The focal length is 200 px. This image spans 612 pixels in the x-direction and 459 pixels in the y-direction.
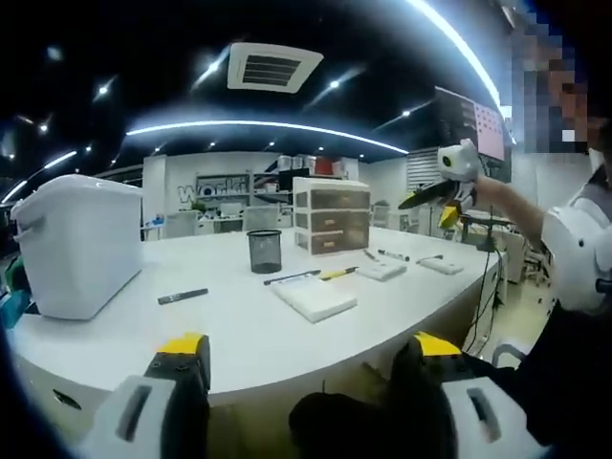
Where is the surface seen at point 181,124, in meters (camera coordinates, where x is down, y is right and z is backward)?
(-2.202, -2.392, -2.705)

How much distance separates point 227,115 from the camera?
3.029 metres

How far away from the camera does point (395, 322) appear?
0.259m

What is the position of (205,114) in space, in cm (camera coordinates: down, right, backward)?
(-236.7, -192.3, -278.0)

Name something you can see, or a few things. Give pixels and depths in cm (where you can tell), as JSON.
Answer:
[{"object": "white desk", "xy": [239, 335], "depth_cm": 23.7}, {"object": "black marker", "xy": [183, 296], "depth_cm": 32.1}, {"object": "black pen", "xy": [292, 277], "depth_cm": 41.0}, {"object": "mesh pen cup", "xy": [265, 251]}, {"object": "yellow pen", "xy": [341, 273], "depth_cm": 46.3}, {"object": "white notepad", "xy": [315, 297], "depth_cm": 31.8}]

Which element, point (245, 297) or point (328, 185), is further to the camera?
point (328, 185)

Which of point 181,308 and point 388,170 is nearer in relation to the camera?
point 181,308

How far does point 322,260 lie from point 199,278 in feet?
1.130

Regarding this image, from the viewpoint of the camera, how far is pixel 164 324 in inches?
9.07

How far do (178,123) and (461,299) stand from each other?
14.052 ft

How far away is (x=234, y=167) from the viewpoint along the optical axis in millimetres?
5045

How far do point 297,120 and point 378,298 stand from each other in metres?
4.190

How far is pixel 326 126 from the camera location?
3915mm

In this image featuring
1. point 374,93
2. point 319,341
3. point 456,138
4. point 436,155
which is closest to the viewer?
point 319,341

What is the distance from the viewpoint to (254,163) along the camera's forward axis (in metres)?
5.273

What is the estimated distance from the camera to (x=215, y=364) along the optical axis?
17.5 centimetres

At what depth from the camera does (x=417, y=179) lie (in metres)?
4.912

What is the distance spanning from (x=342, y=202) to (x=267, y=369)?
0.543 m
